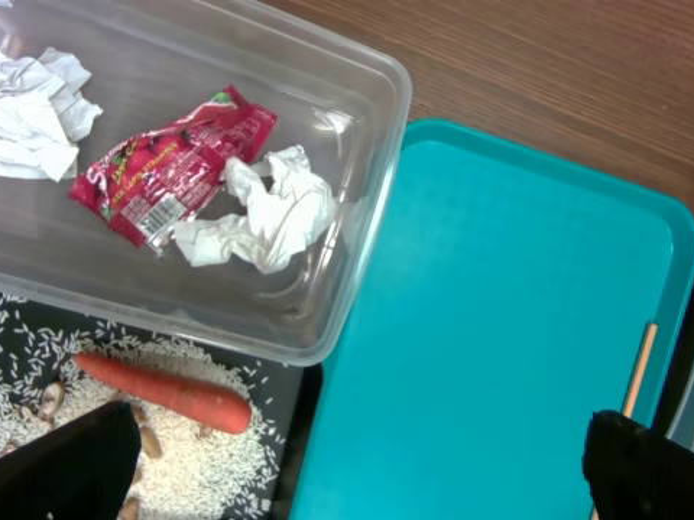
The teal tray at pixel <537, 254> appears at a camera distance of 40 cm.
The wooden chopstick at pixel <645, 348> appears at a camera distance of 42 cm.
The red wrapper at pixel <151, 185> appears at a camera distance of 32 cm.
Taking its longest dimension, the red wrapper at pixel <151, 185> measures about 12 cm.
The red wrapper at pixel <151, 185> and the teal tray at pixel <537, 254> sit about 31 cm from each other.
